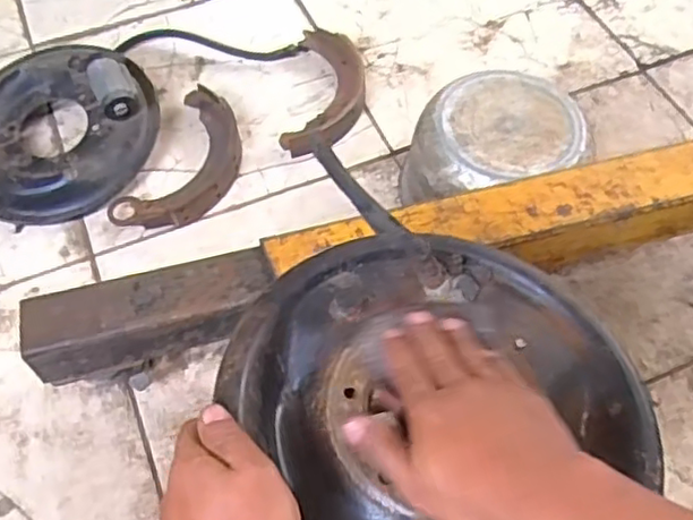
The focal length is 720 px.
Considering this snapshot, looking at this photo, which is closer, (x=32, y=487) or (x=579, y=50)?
(x=32, y=487)

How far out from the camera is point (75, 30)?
1.08m

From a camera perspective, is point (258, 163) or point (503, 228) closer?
point (503, 228)

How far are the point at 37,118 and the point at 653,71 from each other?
85.9 cm

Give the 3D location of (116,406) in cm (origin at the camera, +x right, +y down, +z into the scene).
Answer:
(-24.6, 15.6, 77.2)

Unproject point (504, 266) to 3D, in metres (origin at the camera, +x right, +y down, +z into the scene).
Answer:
(0.114, 0.005, 0.520)

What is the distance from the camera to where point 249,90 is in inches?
39.22

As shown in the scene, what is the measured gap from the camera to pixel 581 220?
0.69 m

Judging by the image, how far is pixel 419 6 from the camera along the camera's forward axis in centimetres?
110.0

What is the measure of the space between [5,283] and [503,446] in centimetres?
70.1

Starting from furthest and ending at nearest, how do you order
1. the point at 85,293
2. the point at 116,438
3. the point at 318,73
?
the point at 318,73
the point at 116,438
the point at 85,293

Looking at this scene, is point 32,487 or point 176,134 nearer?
point 32,487

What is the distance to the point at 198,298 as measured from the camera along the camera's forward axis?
2.151 ft

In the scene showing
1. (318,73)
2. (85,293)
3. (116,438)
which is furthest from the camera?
(318,73)

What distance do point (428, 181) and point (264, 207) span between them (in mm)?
219

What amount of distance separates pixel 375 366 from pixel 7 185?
2.115 feet

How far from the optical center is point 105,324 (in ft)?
2.13

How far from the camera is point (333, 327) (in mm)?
482

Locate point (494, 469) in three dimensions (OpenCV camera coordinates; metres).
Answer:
(0.073, 0.104, 0.358)

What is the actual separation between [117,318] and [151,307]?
0.03m

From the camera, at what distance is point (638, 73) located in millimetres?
1032

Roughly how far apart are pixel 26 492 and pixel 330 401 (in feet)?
1.44

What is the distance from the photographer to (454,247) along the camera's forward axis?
52.2 centimetres
